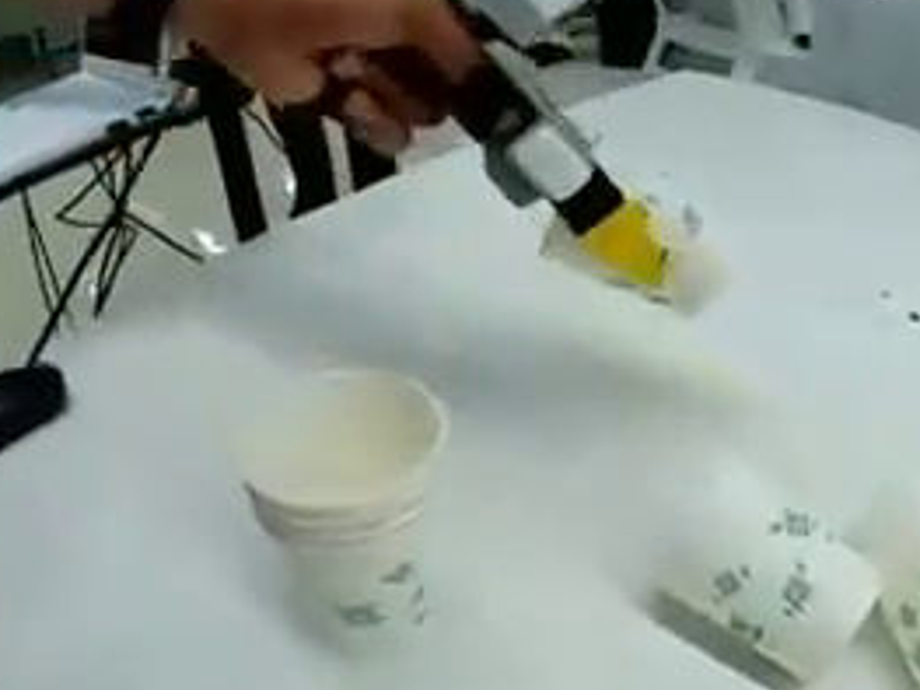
<question>In the real world, how wide is the cup at pixel (341,453)? Report lengths in centimetres.</question>
<answer>5.7 centimeters</answer>
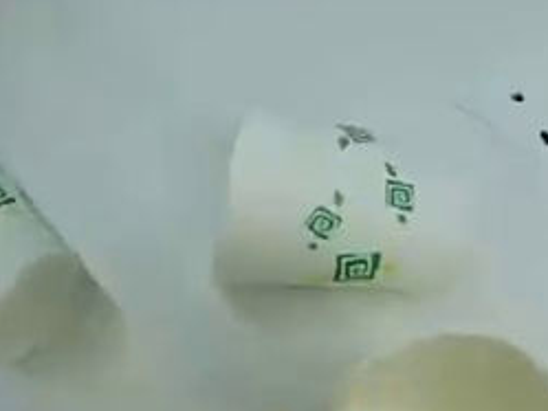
<question>In the real world, how wide is the paper cup at pixel (329,207)? Report lengths in centimetres.</question>
<answer>5.8 centimeters</answer>
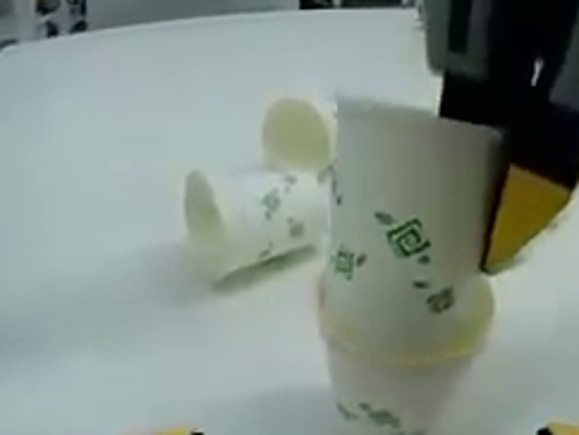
<question>In the real world, how wide is the white paper cup at pixel (417,175)? Report lengths in centimetres.</question>
<answer>5.2 centimeters</answer>
